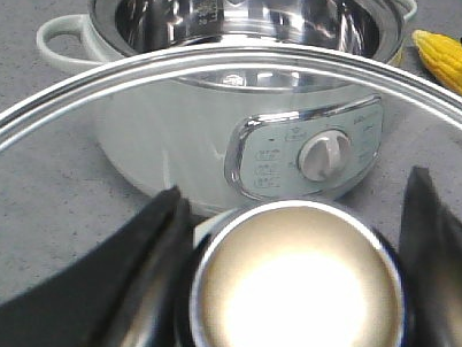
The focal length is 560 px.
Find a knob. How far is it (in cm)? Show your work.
Position in the image: (324, 155)
Edges: (299, 168), (349, 143)
Span in pixels = sqrt((349 - 299)**2 + (168 - 143)**2) = 56 px
Real span ~ 3.9 cm
Distance = focal length * real span / span in pixels = 560 * 3.9 / 56 = 39.0 cm
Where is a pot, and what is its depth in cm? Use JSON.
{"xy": [278, 135], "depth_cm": 35.4}
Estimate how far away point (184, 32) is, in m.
0.523
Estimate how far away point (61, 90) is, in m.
0.162
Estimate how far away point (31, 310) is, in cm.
7.1
